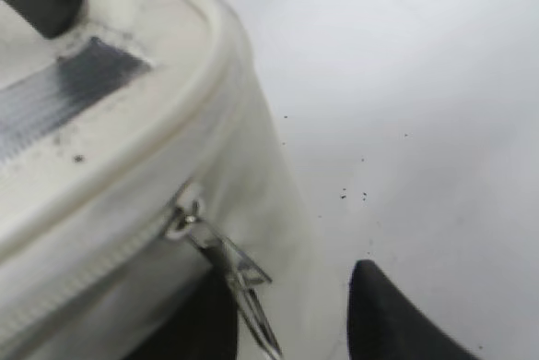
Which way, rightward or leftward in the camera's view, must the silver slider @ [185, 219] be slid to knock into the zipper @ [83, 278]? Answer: leftward
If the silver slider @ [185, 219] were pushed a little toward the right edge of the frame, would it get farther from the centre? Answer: no
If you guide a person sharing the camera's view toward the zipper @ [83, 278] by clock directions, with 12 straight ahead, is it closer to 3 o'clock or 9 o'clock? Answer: 9 o'clock
